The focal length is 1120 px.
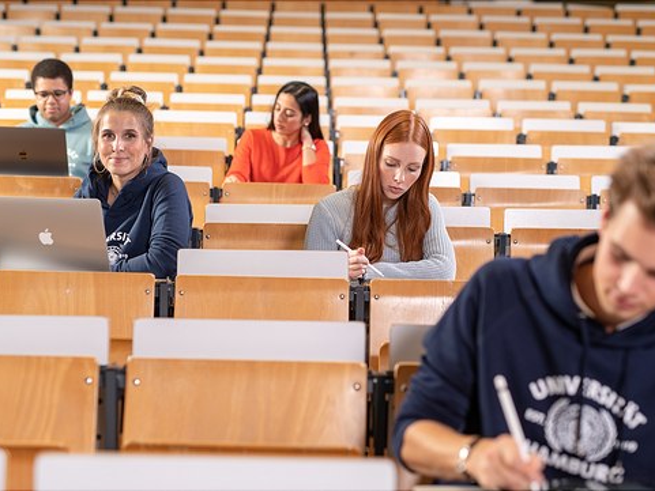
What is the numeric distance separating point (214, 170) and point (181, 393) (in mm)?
2769

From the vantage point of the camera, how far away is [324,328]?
84.3 inches

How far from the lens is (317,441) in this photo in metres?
1.95

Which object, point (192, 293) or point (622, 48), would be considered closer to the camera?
point (192, 293)

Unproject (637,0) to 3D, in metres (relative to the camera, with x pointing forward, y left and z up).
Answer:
(10.08, -2.80, 2.21)

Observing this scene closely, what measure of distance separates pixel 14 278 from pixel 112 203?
2.02 feet

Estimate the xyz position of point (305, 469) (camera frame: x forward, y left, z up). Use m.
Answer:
(1.44, 0.03, -0.29)

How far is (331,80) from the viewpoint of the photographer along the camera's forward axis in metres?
6.52

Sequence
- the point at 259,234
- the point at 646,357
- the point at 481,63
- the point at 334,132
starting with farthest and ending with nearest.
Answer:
the point at 481,63
the point at 334,132
the point at 259,234
the point at 646,357

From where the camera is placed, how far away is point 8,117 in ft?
17.1

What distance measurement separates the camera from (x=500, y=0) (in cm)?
953

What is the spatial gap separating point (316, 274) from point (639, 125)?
3309 millimetres

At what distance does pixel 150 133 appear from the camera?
127 inches

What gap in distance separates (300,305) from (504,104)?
3.73 meters

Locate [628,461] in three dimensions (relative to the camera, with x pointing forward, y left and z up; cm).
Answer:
(159, -43, -31)

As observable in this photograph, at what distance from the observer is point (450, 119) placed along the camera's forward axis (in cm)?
570

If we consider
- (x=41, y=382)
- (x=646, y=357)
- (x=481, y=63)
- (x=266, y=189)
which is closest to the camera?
(x=646, y=357)

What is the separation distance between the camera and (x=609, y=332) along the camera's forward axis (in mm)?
1572

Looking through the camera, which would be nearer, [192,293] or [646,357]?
[646,357]

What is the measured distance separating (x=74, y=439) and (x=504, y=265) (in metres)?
0.82

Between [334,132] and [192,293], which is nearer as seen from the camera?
[192,293]

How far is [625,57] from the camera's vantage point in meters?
7.56

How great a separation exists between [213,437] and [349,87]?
4.56 meters
